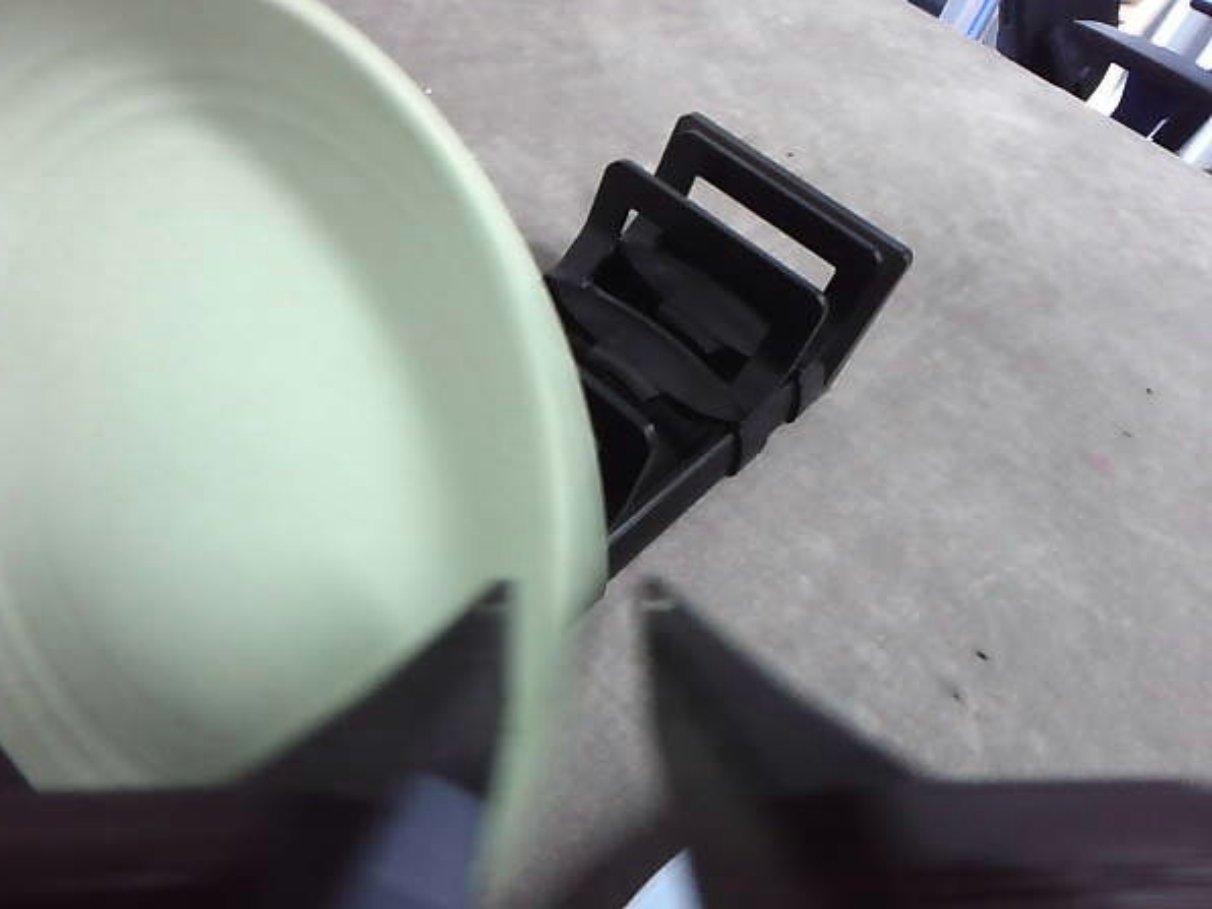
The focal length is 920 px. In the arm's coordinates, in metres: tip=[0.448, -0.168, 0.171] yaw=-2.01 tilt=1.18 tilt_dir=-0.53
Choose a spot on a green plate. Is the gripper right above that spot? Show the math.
Green plate: at (251, 405)
Spot straight below the gripper: (576, 608)
Gap right in the image ~ -0.061 m
Gap up in the image ~ 0.062 m
Image right, in the arm's axes = (cos(yaw), sin(yaw)) = (cos(-2.01), sin(-2.01)) = (-0.425, -0.905)
Image up, in the arm's axes = (-sin(yaw), cos(yaw)) = (0.905, -0.425)
Move = gap right * image right + gap up * image up = -0.061 * (-0.425, -0.905) + 0.062 * (0.905, -0.425) = (0.082, 0.029) m
New position = tip + move = (0.448, -0.168) + (0.082, 0.029) = (0.530, -0.139) m
Distance to move = sqrt(0.082**2 + 0.029**2) = 0.087 m
Lined up (within 0.02 m)? 0.087 >= 0.02, so no
